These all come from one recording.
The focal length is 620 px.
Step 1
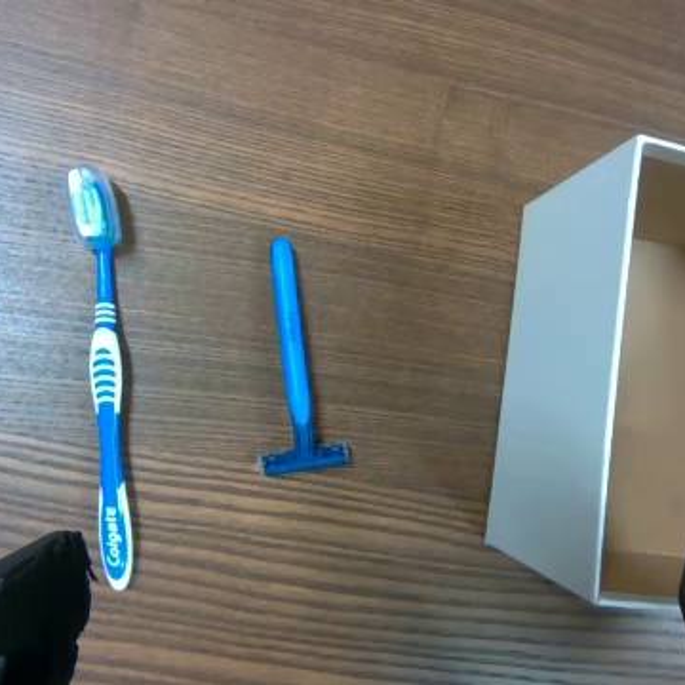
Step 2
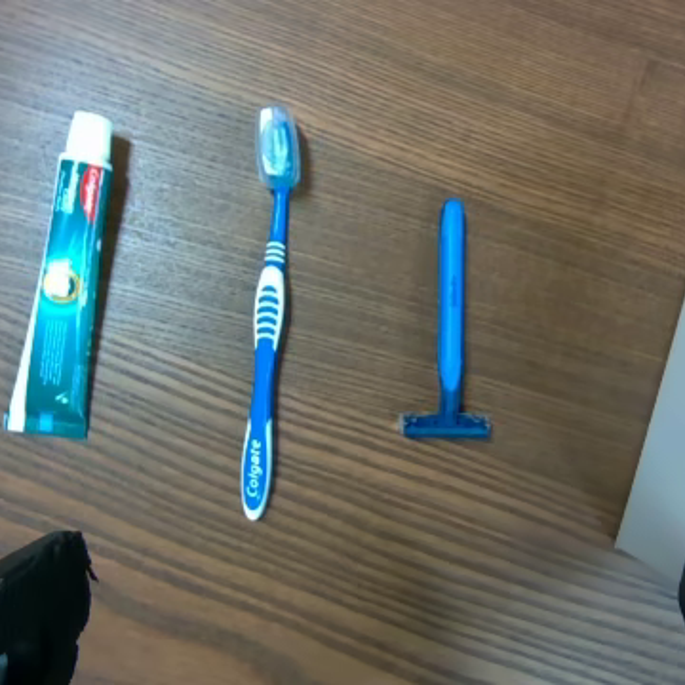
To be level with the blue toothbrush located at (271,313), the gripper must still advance nineteen centimetres.
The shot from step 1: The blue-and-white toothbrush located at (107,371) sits twenty-two centimetres from the gripper's fingertips.
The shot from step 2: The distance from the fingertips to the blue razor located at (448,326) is twenty centimetres.
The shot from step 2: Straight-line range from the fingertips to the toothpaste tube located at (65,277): twenty-three centimetres.
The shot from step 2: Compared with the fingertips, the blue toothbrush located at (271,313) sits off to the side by five centimetres left.
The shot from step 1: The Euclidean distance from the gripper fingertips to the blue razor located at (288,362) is twenty-one centimetres.
